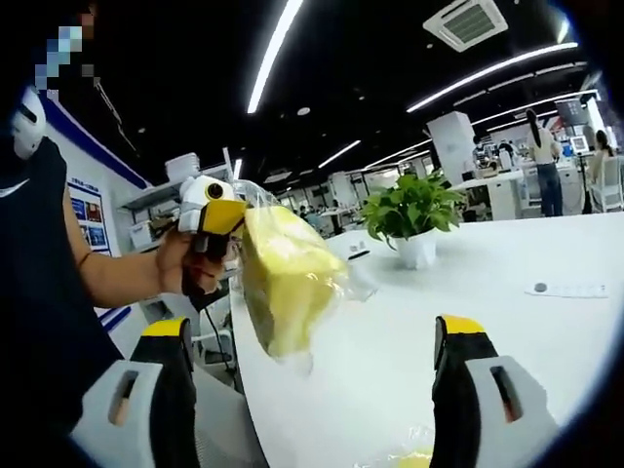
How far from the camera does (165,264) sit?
22.5 cm

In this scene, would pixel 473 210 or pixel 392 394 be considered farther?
pixel 473 210

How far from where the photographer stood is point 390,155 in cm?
560.1

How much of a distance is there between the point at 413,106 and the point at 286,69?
9.238ft

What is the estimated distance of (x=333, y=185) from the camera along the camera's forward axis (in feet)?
20.011

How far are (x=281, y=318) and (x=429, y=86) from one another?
4.596m

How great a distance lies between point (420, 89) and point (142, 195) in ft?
15.917

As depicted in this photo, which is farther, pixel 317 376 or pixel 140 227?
pixel 140 227

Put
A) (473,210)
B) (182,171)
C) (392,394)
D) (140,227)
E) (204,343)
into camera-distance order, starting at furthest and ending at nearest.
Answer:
(473,210)
(182,171)
(140,227)
(204,343)
(392,394)

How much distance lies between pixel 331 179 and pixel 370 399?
20.248ft

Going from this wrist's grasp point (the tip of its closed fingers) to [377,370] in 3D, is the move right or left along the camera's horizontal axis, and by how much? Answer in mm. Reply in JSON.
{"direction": "right", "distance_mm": 105}

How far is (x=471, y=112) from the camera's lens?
13.114 feet

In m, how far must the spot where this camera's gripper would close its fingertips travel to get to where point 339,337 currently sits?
0.376

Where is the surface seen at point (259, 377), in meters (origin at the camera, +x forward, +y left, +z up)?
(0.354, 0.118, -0.323)

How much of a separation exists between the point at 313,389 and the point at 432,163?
633.4 cm

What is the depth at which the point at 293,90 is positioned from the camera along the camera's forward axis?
2.597m

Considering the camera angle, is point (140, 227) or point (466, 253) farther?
point (140, 227)

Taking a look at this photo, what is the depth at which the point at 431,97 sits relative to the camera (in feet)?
9.503

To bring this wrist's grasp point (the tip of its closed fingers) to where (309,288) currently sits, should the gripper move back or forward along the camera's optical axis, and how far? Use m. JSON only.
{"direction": "back", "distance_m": 0.031}

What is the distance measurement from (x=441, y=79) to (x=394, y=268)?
4085 mm

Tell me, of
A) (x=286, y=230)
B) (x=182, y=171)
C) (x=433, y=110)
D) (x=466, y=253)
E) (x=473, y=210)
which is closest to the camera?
(x=286, y=230)

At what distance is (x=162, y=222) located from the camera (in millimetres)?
1777

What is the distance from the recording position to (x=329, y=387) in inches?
11.42

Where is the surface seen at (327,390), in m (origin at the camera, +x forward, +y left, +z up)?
(0.285, -0.024, -0.286)

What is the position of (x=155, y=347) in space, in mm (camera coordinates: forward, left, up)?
(61, 72, -53)

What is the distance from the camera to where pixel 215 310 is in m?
1.111

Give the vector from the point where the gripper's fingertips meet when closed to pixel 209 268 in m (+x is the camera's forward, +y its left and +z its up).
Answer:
(0.105, 0.143, 0.007)
